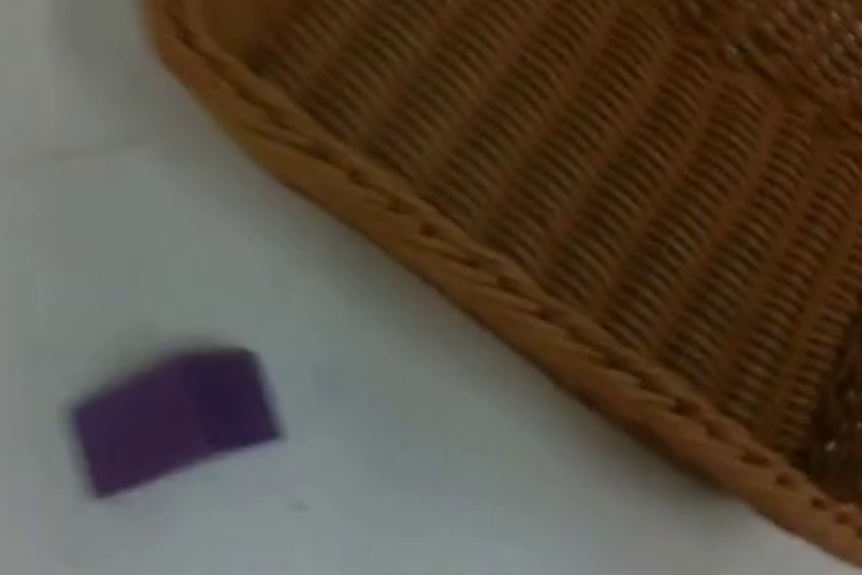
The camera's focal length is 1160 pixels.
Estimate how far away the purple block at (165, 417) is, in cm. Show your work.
Physical size: about 5.5 cm
Edge pixels: (82, 446), (262, 384)
Apparent size = sqrt((262 - 82)^2 + (446 - 384)^2) = 190 px
Distance = focal length * physical size / apparent size = 1160 * 5.5 / 190 = 33.6 cm
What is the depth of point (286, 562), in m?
0.34
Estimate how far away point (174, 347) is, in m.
0.35
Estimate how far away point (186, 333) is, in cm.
35.1
